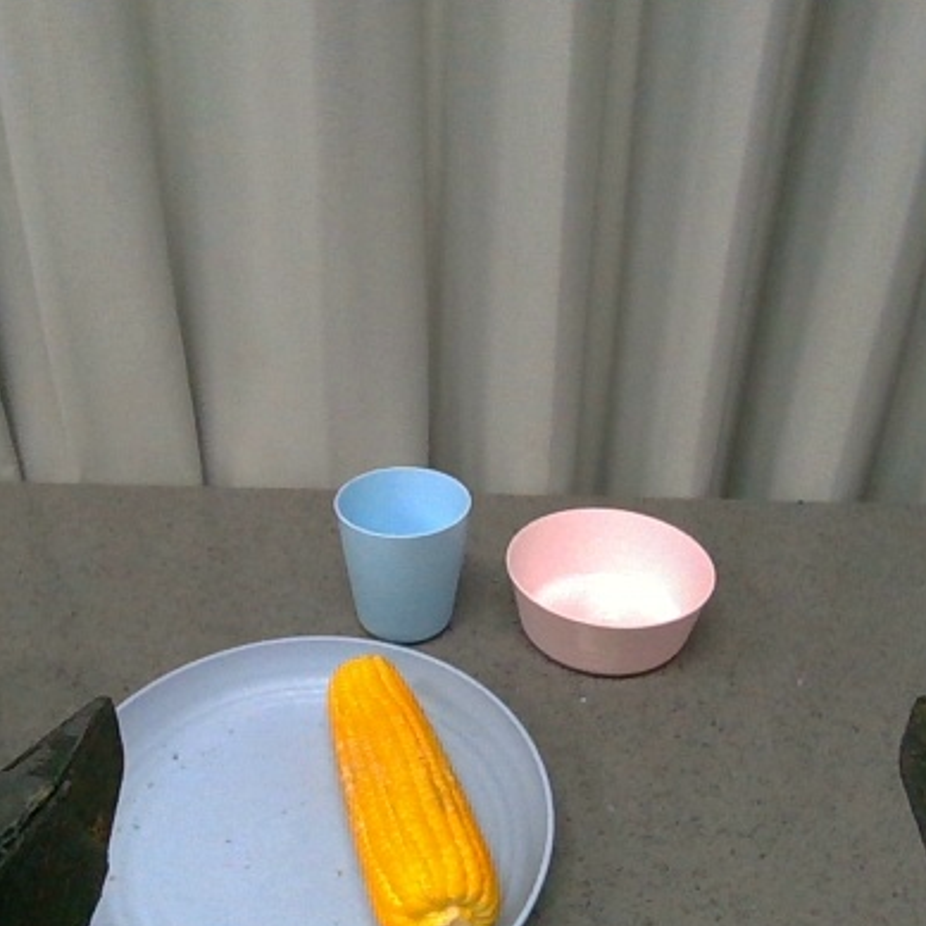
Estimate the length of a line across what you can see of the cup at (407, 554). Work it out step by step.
Physical size ≈ 6.5 cm
Edges: (346, 554), (463, 554)
Size in pixels = 463 − 346 = 117 px
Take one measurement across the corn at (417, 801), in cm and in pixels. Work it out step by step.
Physical size ≈ 4.8 cm
Edges: (352, 824), (460, 787)
Size in pixels = √((460 − 352)² + (824 − 787)²) = 114 px
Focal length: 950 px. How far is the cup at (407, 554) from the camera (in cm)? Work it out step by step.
Depth = focal length × physical size ÷ size in pixels = 950 × 6.5 ÷ 117 = 52.8 cm
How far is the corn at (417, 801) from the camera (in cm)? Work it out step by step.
Depth = focal length × physical size ÷ size in pixels = 950 × 4.8 ÷ 114 = 40.0 cm
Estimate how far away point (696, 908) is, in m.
0.40
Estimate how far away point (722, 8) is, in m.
0.56
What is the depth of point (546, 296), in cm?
64.7
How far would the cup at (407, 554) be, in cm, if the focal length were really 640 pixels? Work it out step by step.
Depth = focal length × physical size ÷ size in pixels = 640 × 6.5 ÷ 117 = 35.6 cm
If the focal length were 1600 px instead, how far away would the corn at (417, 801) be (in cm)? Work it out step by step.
Depth = focal length × physical size ÷ size in pixels = 1600 × 4.8 ÷ 114 = 67.4 cm
